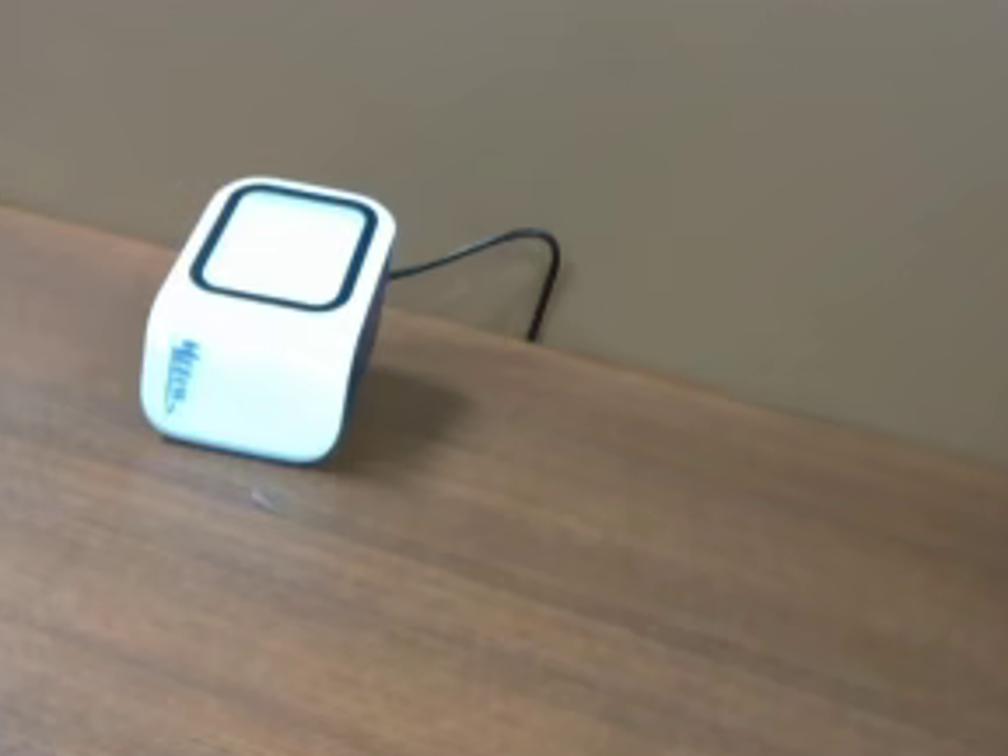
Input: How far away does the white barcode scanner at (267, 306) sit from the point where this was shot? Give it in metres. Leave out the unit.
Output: 0.487
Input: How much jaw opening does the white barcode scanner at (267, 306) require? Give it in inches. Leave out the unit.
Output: 3.6
